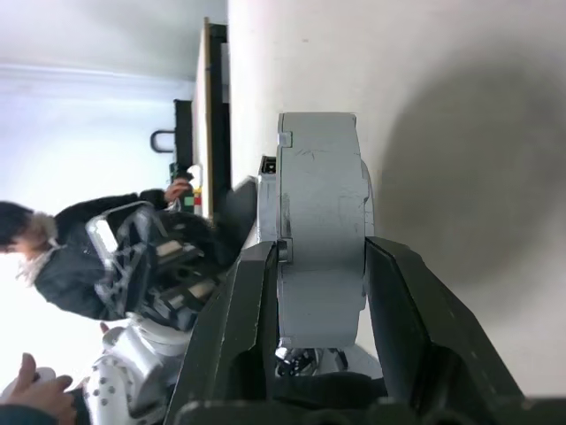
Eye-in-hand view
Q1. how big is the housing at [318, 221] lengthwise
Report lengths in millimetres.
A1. around 78 millimeters

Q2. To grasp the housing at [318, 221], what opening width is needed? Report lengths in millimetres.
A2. My estimate is 24 millimeters.

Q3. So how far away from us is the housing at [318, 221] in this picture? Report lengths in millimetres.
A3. The camera is 95 millimeters from the housing at [318, 221].

